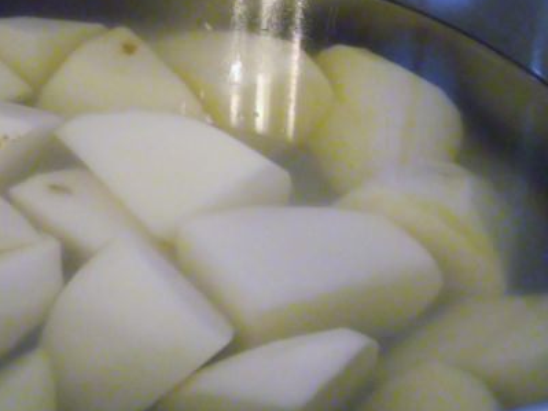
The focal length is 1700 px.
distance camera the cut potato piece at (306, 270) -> about 33.0 centimeters
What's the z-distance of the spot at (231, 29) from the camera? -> about 44.2 centimeters
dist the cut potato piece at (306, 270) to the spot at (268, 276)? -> about 0.9 centimeters
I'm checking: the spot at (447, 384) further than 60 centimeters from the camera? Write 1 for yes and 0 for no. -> 0
